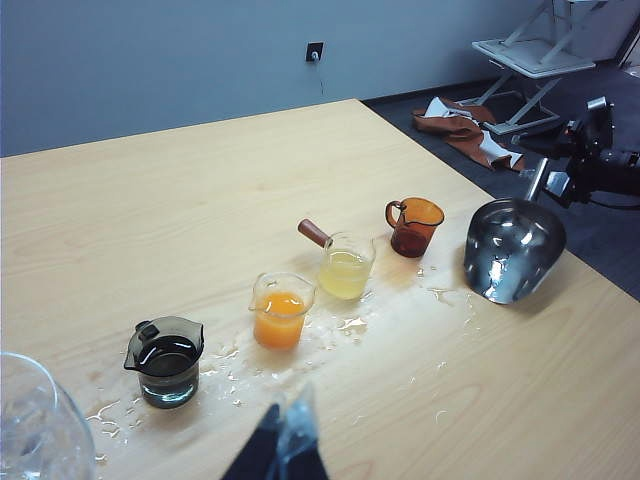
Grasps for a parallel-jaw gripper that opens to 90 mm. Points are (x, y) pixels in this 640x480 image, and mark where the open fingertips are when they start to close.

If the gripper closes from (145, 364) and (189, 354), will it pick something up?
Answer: No

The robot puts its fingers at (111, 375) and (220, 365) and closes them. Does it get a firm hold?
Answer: Yes

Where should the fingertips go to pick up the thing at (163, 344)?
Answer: [[115, 371], [216, 353]]

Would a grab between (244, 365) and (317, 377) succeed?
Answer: No

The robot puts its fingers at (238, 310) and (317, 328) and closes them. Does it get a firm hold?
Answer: Yes

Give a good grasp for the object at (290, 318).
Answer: [[241, 305], [317, 317]]

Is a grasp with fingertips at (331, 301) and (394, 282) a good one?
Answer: No

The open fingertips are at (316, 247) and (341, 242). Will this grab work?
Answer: No

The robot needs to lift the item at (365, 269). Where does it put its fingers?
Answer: [[317, 279], [379, 262]]

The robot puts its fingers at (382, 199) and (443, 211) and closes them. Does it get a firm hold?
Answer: No

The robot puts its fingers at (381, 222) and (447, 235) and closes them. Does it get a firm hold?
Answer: Yes

